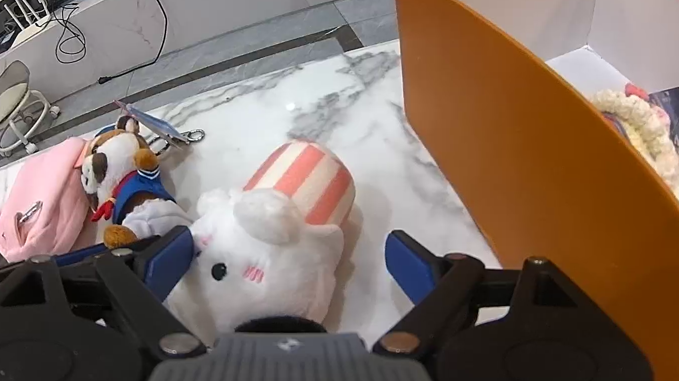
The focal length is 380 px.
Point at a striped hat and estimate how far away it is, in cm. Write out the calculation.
Position in the image: (301, 169)
Edge pixels: (266, 159), (352, 204)
Span in pixels = sqrt((352 - 266)^2 + (204 - 159)^2) = 97 px
Actual span ≈ 4.3 cm
Distance = focal length * actual span / span in pixels = 380 * 4.3 / 97 = 16.8 cm
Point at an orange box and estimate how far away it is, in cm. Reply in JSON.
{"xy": [548, 180], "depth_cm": 11.8}
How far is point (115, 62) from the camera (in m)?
1.318
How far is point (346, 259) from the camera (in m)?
0.204
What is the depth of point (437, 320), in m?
0.064
